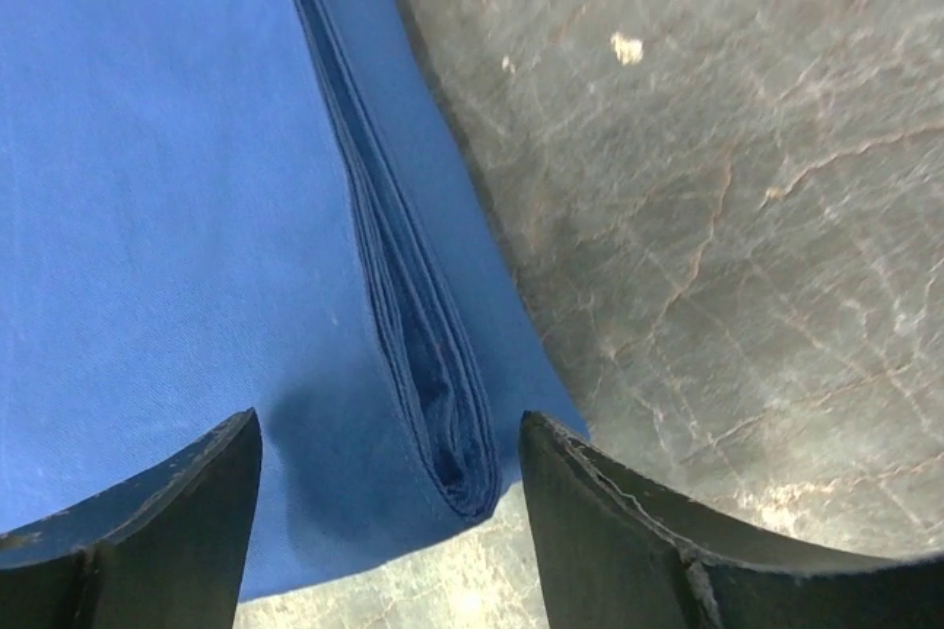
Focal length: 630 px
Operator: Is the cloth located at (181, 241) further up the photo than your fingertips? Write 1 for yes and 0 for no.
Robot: 1.
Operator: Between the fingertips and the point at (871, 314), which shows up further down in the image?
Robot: In the image, the fingertips appear further down.
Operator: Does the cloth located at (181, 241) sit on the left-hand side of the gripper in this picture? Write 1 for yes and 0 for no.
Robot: 1
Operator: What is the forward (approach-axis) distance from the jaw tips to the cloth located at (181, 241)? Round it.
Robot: 2 in more.
